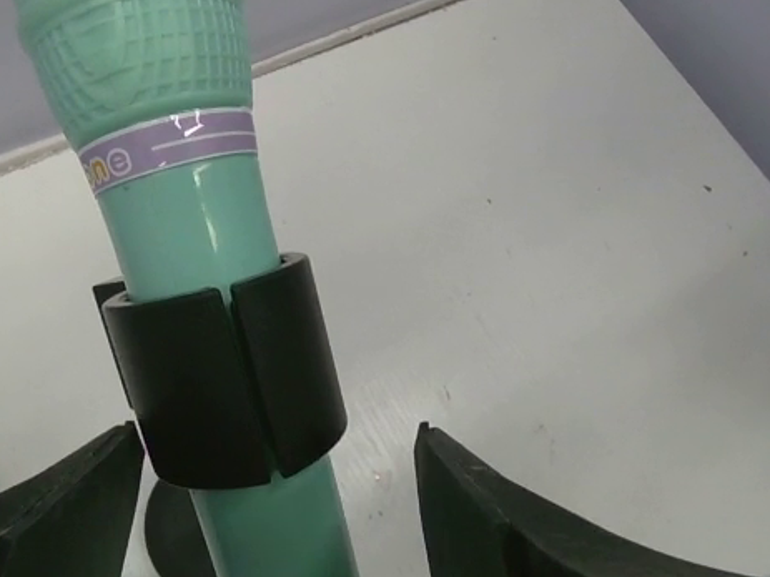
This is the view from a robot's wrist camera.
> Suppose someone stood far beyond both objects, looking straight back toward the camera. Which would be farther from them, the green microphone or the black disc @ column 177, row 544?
the green microphone
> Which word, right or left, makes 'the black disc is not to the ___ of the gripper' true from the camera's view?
right
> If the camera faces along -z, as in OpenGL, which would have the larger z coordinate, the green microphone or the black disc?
the green microphone
